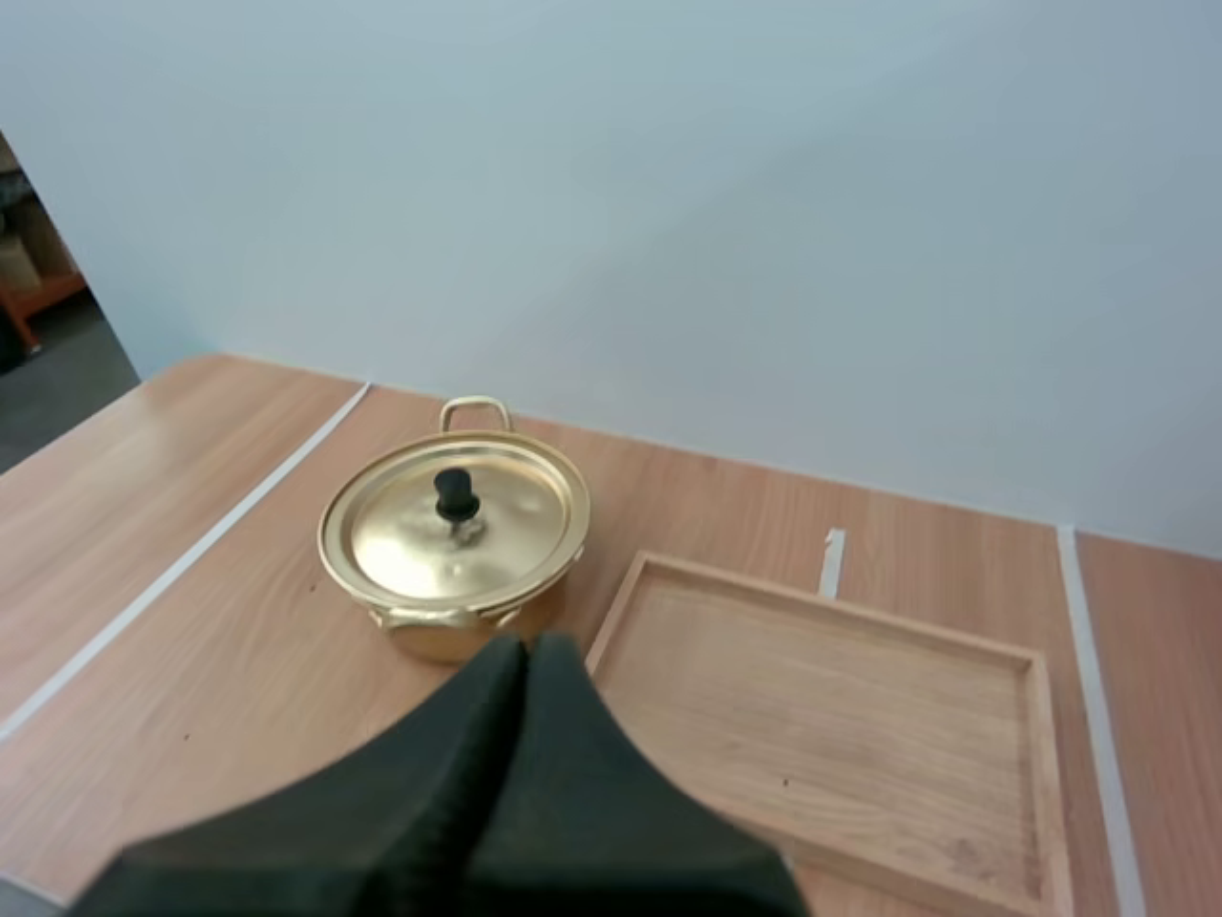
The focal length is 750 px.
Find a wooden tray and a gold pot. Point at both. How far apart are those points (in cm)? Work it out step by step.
Wooden tray: at (875, 744), depth ~ 38.3 cm
Gold pot: at (455, 535), depth ~ 40.1 cm
Gap across the image ~ 24.5 cm
Depth gap = 40.1 - 38.3 = 1.8 cm
Total distance = sqrt(gap across the image**2 + depth gap**2) = sqrt(24.5**2 + 1.8**2) = 24.6 cm
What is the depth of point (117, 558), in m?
0.491
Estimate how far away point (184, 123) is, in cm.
58.1
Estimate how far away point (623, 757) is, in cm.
7.6
